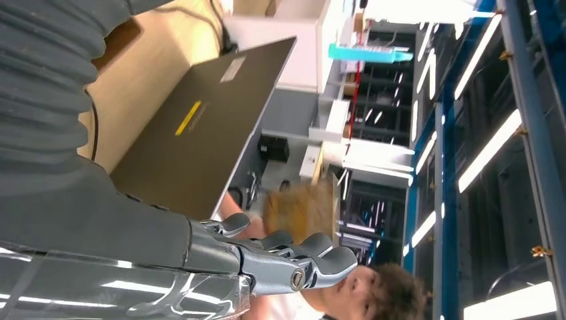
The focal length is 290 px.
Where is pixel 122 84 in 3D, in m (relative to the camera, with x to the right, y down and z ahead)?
(-0.238, -0.119, 0.427)

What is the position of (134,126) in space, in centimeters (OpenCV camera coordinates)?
(-24.1, -6.1, 46.8)

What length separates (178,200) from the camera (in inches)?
12.92

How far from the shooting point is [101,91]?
398 millimetres

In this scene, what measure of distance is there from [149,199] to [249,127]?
0.498 ft

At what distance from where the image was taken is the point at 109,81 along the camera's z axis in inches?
15.96

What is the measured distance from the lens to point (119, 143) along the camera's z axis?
1.453 feet

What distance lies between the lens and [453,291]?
3594mm

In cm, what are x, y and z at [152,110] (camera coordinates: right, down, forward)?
(-22.5, -9.3, 49.8)

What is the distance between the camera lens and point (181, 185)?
1.131 ft

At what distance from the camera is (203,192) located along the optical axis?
316mm

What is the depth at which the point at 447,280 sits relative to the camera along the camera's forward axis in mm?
3682

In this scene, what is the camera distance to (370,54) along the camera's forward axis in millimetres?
700
